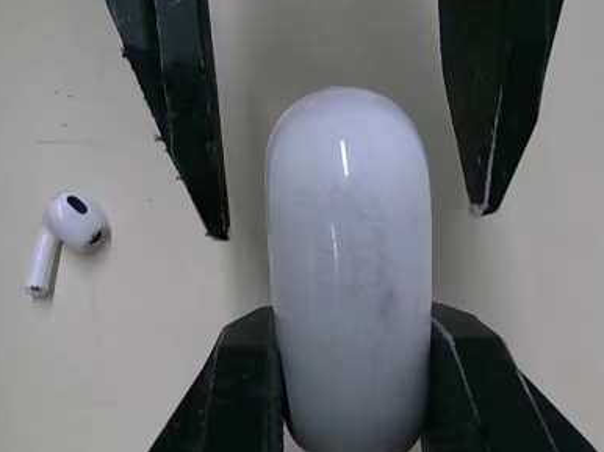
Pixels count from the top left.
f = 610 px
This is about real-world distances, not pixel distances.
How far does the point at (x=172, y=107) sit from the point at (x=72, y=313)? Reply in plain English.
The real-world distance between the point at (x=72, y=313) and the point at (x=172, y=107) is approximately 9.5 centimetres.
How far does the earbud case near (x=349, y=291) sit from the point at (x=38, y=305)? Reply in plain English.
The real-world distance between the point at (x=38, y=305) and the earbud case near (x=349, y=291) is approximately 12.5 centimetres.
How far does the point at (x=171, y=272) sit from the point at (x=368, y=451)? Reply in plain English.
The real-world distance between the point at (x=368, y=451) and the point at (x=171, y=272) is approximately 10.9 centimetres.
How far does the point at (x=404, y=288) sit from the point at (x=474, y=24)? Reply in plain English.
The real-world distance between the point at (x=474, y=24) and the point at (x=404, y=288) is approximately 5.8 centimetres.
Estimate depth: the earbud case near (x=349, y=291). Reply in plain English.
The earbud case near (x=349, y=291) is at a depth of 7.5 centimetres.
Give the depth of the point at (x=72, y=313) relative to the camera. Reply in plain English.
The point at (x=72, y=313) sits 17.0 centimetres from the camera.
